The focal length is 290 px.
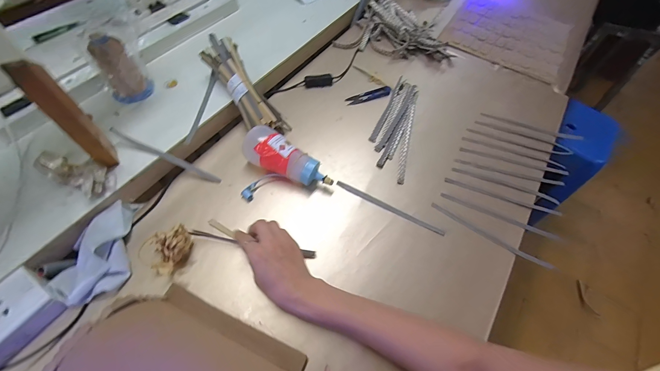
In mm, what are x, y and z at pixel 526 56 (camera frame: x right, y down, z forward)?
(475, -312, 705)

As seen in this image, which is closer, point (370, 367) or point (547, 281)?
point (370, 367)

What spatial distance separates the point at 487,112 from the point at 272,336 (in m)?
0.574

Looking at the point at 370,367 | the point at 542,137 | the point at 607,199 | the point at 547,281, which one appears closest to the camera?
the point at 370,367

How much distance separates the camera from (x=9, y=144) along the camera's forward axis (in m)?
0.463

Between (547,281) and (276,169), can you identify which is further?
(547,281)

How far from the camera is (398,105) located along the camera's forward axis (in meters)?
0.596

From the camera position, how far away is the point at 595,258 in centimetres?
129.3

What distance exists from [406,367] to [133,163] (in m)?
0.499

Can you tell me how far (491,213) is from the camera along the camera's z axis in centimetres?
48.5

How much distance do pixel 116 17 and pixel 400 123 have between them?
0.649 meters

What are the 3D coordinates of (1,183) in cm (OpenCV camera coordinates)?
(-48.9, -0.3, 43.4)

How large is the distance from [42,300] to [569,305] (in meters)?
1.483

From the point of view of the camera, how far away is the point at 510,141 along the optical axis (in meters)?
0.562

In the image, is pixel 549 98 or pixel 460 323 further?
pixel 549 98

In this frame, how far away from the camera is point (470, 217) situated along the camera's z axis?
18.92 inches

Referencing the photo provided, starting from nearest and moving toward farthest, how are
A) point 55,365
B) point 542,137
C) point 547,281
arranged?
point 55,365 < point 542,137 < point 547,281

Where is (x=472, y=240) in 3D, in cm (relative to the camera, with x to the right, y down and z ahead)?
(22.2, 8.6, 45.4)

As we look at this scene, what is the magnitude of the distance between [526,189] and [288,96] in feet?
1.584

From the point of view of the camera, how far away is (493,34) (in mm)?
753

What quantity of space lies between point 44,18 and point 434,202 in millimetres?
871

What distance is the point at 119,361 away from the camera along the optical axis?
0.278m

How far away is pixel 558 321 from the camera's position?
1067 millimetres
